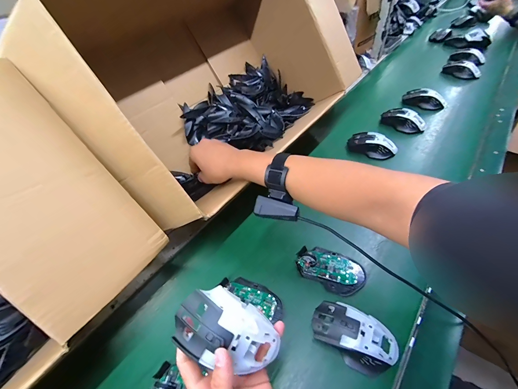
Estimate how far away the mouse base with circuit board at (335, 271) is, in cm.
43.1
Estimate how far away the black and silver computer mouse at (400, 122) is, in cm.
68.8
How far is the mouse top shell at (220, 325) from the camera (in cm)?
25.9
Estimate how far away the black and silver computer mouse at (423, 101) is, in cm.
75.3
